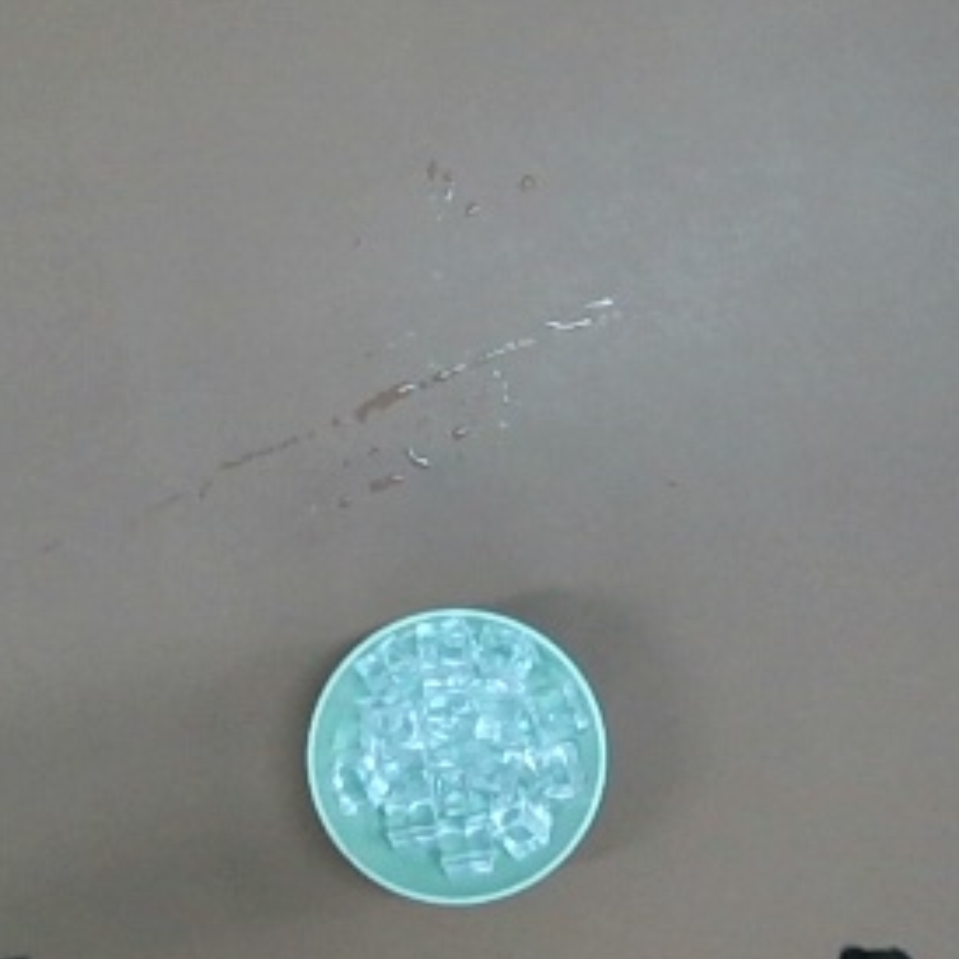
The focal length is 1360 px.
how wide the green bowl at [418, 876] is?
Approximately 0.136 meters.
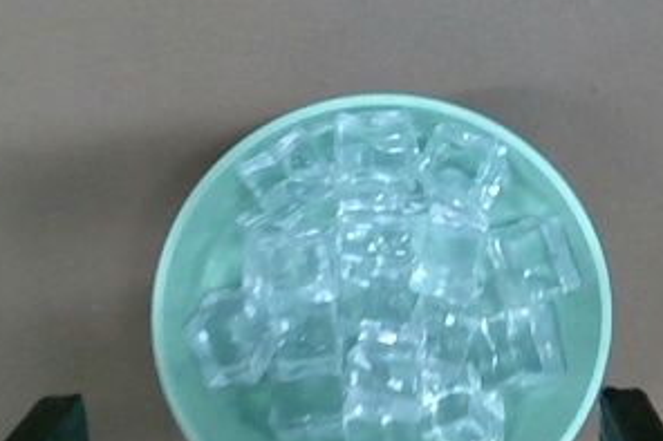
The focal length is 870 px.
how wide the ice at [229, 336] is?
Approximately 0.023 meters.
